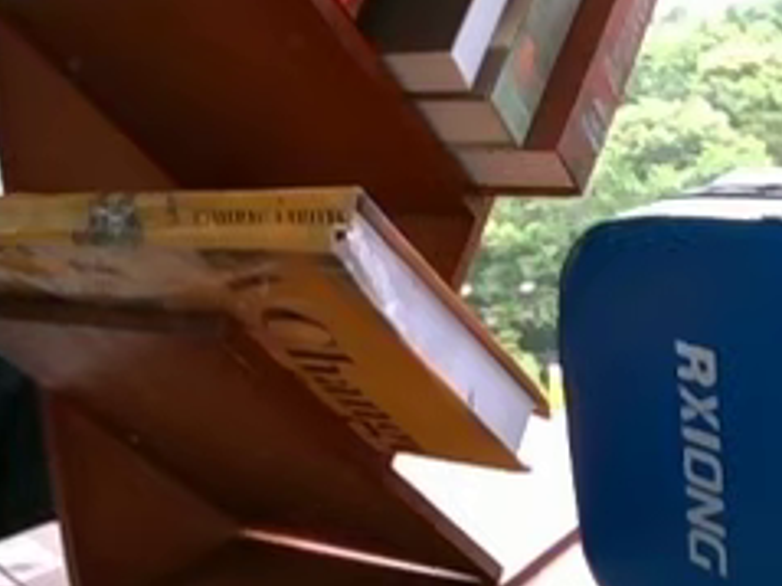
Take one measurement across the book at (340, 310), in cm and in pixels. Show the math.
True size ≈ 17.3 cm
Endpoints: (19, 197), (531, 378)
Apparent size = √((531 − 19)² + (378 − 197)²) = 543 px
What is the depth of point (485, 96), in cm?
45.2
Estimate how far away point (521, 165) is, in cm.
47.5
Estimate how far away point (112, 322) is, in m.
0.43
